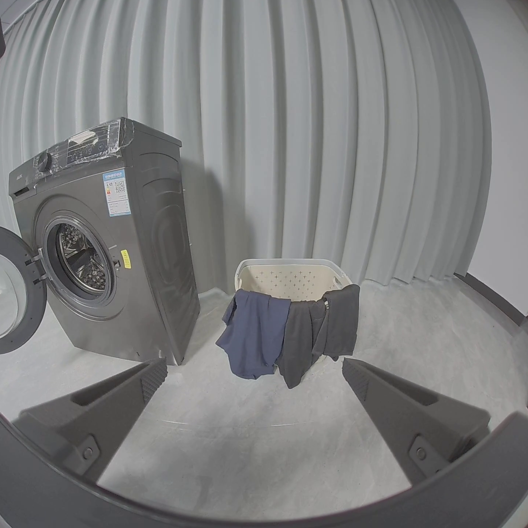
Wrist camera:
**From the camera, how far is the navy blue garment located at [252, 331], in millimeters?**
The navy blue garment located at [252, 331] sits about 549 millimeters away.

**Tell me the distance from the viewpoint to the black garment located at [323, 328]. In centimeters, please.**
Around 54.5 centimeters.

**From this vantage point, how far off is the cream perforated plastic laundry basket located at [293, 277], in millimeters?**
784 millimeters.

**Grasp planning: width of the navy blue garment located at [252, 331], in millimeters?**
187 millimeters wide.

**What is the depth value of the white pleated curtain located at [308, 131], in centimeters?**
Its depth is about 75.4 centimeters.

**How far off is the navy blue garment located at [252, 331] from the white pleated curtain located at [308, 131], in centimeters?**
~88.7 centimeters

